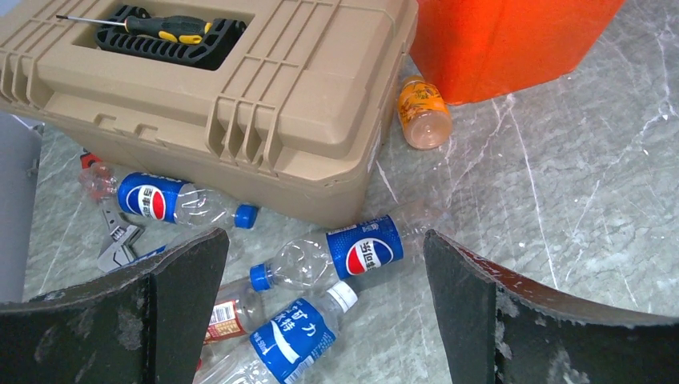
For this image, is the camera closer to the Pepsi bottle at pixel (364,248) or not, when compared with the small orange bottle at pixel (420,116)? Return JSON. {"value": true}
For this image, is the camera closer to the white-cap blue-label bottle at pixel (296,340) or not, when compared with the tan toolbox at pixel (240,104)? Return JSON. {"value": false}
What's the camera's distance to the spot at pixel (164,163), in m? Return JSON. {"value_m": 0.406}
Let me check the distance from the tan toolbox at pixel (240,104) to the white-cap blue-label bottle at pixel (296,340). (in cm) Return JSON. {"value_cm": 22.4}
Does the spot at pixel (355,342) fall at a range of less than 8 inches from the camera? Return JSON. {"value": false}
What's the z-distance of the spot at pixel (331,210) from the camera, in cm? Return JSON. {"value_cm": 37.1}
